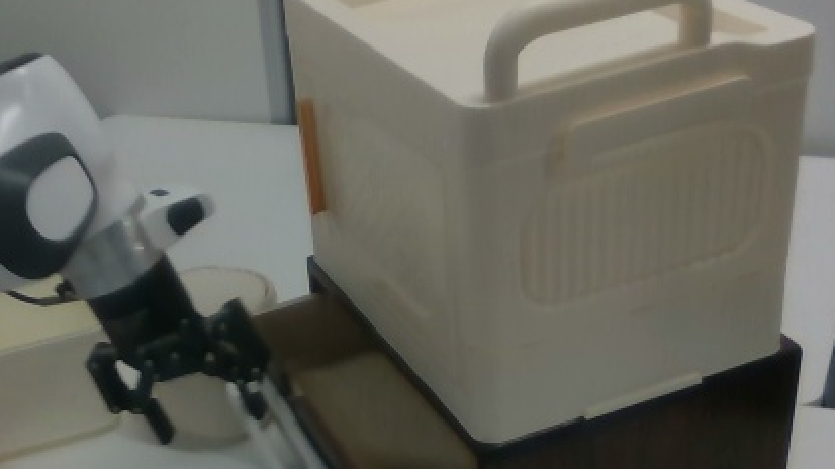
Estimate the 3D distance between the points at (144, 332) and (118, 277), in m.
0.05
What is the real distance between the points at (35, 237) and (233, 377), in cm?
23.8
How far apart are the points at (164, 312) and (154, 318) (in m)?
0.01
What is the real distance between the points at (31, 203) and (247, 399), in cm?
27.5
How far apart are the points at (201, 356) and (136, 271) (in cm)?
10.0
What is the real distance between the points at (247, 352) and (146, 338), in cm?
8.2
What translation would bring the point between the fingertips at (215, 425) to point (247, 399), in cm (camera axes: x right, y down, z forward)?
2.8, -2.3, -4.0
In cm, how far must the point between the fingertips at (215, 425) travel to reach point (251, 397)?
5.5
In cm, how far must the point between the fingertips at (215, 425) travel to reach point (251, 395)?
5.6
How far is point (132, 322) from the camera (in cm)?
95.4
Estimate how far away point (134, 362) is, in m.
1.01
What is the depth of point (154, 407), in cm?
105.6
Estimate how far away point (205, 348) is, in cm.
99.2
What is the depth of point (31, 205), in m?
0.82
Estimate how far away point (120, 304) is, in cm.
94.5
